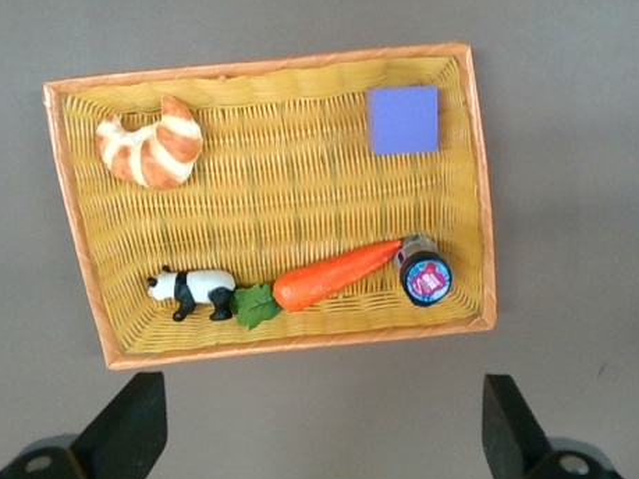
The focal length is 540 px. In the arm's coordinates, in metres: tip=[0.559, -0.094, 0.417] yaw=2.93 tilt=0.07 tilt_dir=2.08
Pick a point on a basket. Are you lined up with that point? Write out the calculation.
Basket: pixel (290, 190)
Where the gripper would land: (329, 204)
Gap right in the image ~ -0.041 m
Gap up in the image ~ 0.017 m
Image right, in the arm's axes = (cos(yaw), sin(yaw)) = (cos(2.93), sin(2.93)) = (-0.978, 0.210)
Image up, in the arm's axes = (-sin(yaw), cos(yaw)) = (-0.210, -0.978)
Move = gap right * image right + gap up * image up = -0.041 * (-0.978, 0.210) + 0.017 * (-0.210, -0.978) = (0.037, -0.025) m
Target = tip + move = (0.559, -0.094) + (0.037, -0.025) = (0.596, -0.119) m
Distance to move = sqrt(0.037**2 + (-0.025)**2) = 0.045 m
Lined up (within 0.02 m)? 0.045 >= 0.02, so no
